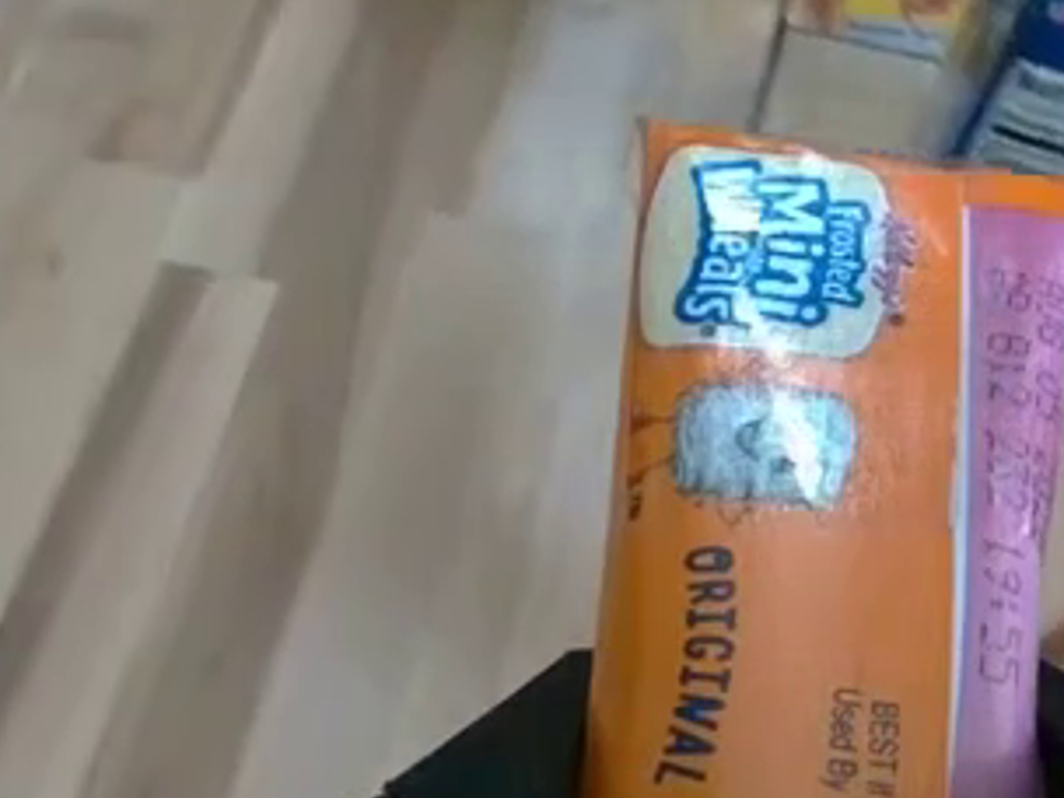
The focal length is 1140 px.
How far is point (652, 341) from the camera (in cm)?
9.6
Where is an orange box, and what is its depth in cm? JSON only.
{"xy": [810, 778], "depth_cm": 8.0}
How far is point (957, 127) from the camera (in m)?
0.198
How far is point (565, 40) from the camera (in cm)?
49.9
